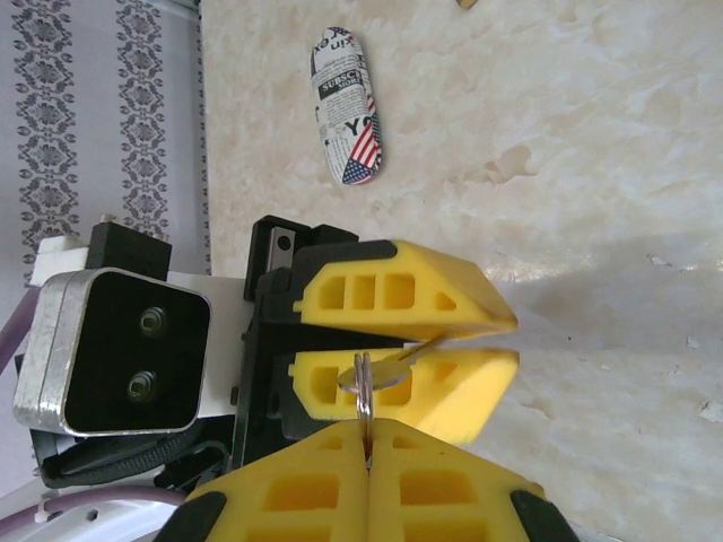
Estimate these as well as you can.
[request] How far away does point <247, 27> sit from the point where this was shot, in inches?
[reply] About 24.3in
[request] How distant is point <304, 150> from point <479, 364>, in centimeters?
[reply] About 47.0cm
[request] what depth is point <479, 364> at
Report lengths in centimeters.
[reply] About 11.3cm
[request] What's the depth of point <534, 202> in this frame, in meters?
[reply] About 0.342m
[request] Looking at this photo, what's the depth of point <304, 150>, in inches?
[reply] About 21.2in
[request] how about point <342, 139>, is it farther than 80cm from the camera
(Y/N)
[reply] N
